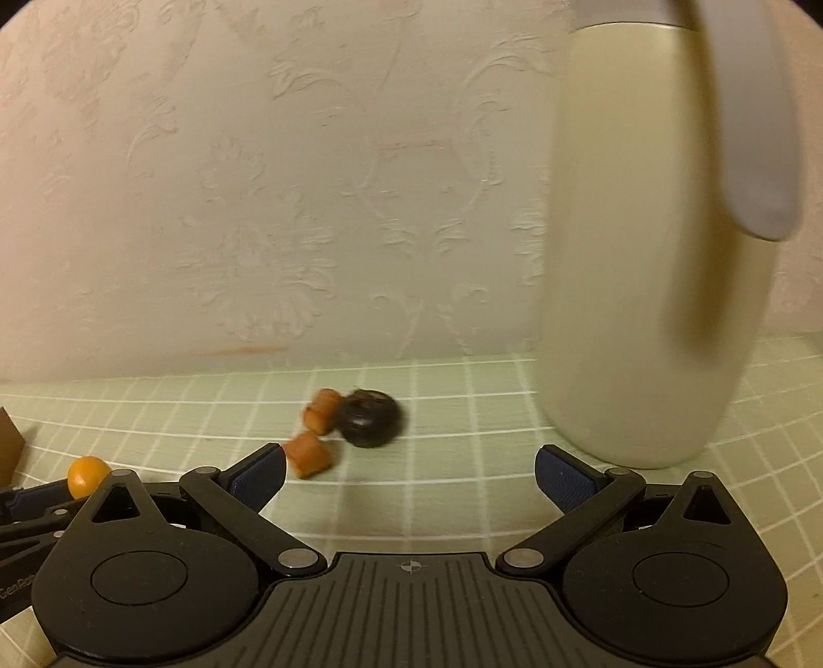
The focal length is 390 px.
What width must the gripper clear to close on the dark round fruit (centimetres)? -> 3.9
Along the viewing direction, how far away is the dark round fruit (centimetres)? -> 21.7
